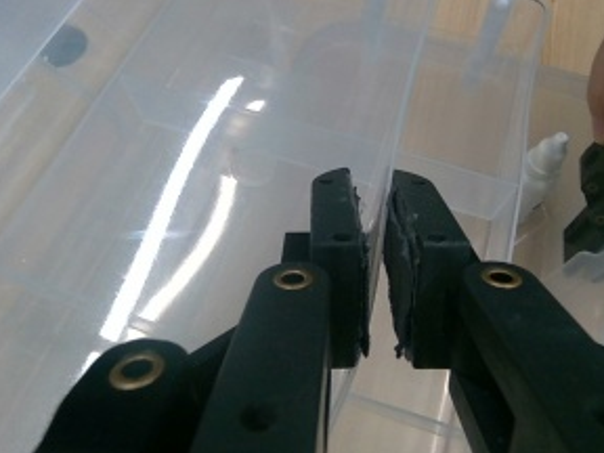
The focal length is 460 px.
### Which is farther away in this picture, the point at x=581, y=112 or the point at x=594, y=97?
point at x=581, y=112

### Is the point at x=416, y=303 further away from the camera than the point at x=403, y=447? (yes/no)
no

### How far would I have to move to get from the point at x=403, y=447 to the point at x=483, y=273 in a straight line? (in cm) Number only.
21.8

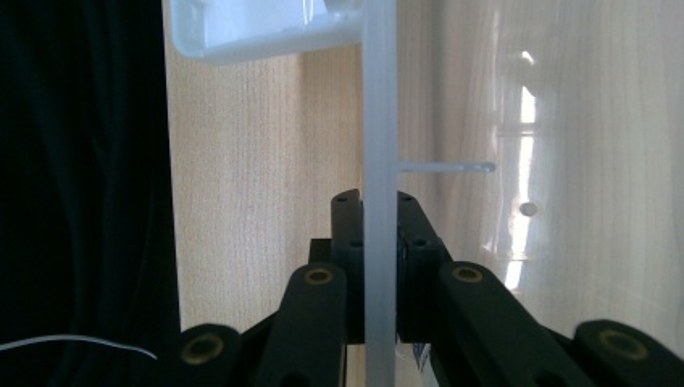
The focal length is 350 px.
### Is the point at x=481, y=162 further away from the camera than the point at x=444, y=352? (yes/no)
yes

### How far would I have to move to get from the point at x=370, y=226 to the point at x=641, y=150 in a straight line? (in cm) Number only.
14.8

